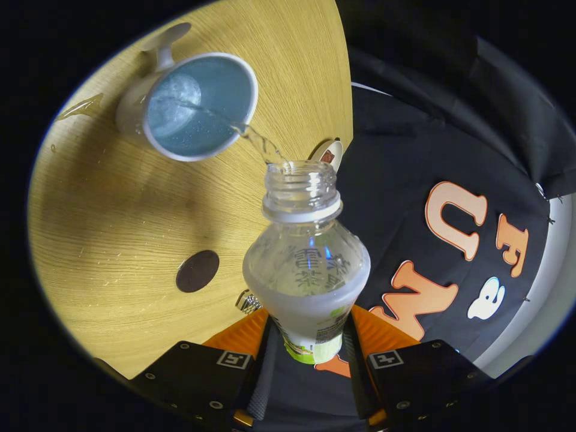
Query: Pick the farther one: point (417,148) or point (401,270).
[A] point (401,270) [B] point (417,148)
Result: B
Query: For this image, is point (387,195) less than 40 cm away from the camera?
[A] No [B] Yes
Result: A
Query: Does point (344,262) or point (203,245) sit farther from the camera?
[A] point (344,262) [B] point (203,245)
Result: B
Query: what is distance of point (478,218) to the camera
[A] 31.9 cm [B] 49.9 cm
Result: B
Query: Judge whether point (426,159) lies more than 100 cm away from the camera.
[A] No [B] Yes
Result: A
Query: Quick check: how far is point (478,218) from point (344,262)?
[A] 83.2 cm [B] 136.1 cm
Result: A
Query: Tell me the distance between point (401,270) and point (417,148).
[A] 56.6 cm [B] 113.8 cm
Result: A
